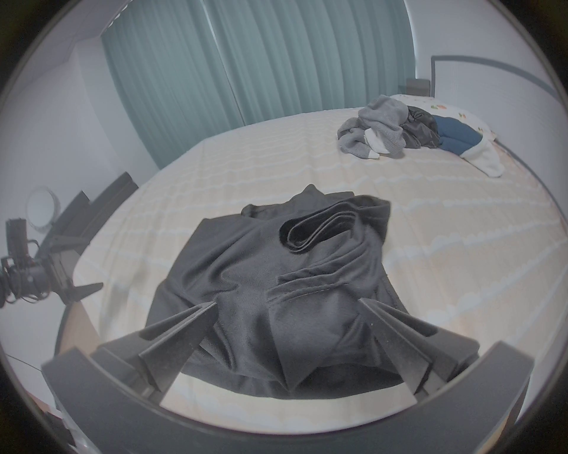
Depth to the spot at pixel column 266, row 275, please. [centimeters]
15.1 cm.
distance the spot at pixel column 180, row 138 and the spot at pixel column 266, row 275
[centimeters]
223.5 cm.
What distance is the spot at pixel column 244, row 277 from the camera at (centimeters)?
15.3 cm.
